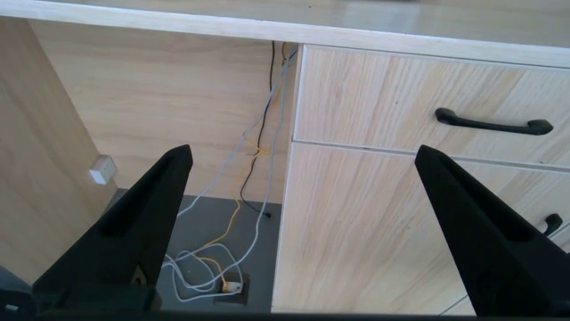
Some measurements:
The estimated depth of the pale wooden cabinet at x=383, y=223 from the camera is 51 cm.
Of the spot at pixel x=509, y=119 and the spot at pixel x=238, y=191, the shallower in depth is the spot at pixel x=509, y=119.
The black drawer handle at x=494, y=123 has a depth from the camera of 35 cm.
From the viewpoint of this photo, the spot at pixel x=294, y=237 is 58 cm away.
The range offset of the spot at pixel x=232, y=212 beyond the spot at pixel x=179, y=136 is 20 cm.
